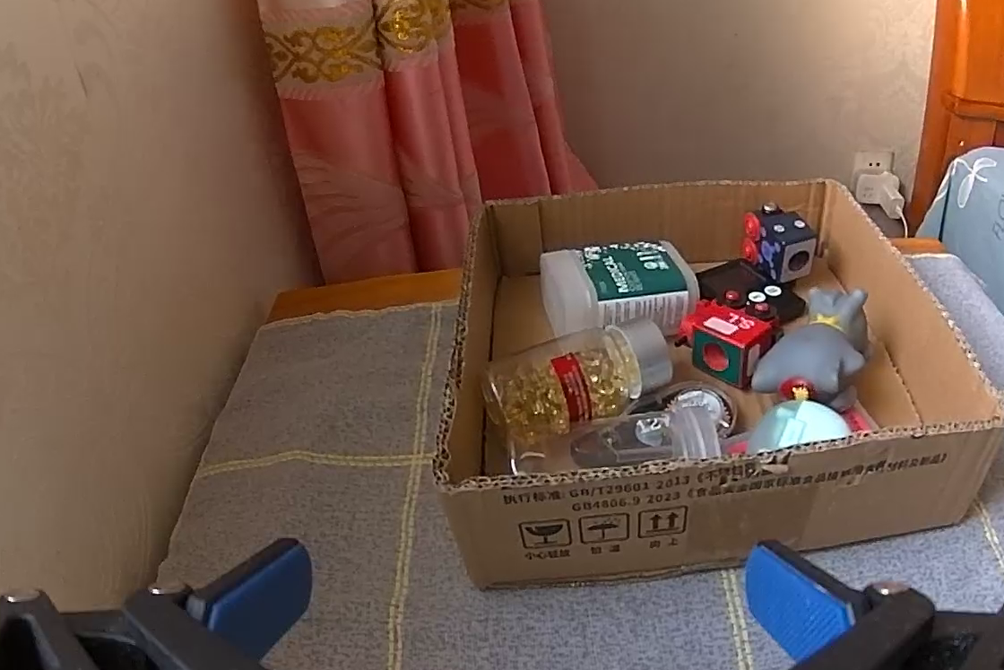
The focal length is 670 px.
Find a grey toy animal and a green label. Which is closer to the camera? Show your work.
Grey toy animal: pixel (817, 357), depth: about 30.7 cm
Green label: pixel (618, 268), depth: about 38.8 cm
Comparison: 30.7 < 38.8
Answer: grey toy animal
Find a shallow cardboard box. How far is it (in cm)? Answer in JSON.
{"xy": [913, 474], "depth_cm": 25.6}
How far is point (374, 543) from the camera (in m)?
0.329
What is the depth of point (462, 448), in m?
0.291
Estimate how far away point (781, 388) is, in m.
0.322
